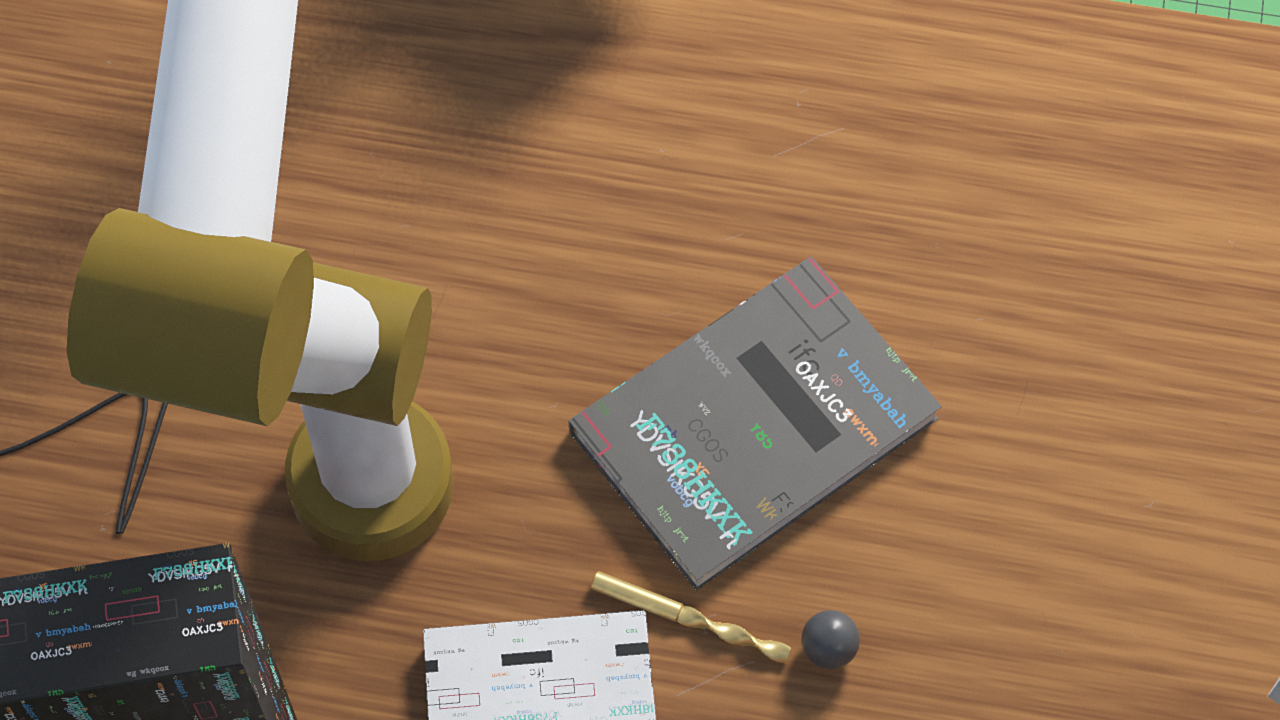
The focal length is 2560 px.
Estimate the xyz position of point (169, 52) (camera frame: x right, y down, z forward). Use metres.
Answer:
(-0.194, -0.127, 1.054)

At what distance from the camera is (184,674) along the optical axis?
111.0cm

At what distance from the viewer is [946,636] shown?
1.435 m

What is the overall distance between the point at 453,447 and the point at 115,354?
50.7 centimetres

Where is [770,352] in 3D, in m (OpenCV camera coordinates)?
(0.076, -0.004, 1.488)

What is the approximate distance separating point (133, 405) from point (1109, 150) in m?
0.608

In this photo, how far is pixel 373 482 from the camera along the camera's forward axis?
1.395 metres

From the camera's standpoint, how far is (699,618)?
142.8 cm

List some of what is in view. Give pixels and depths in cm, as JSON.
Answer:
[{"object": "book", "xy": [753, 421], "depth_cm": 147.0}]

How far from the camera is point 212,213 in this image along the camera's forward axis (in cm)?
100.6

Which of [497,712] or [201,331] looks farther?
[497,712]

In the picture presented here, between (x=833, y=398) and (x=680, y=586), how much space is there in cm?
14.1

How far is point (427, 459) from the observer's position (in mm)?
1440

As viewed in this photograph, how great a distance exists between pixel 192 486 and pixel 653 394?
0.270 m

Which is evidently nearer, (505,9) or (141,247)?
(141,247)

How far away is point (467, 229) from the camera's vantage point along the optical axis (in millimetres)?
1541

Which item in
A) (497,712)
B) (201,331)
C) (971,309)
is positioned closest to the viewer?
(201,331)

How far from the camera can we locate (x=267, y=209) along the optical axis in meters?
1.029
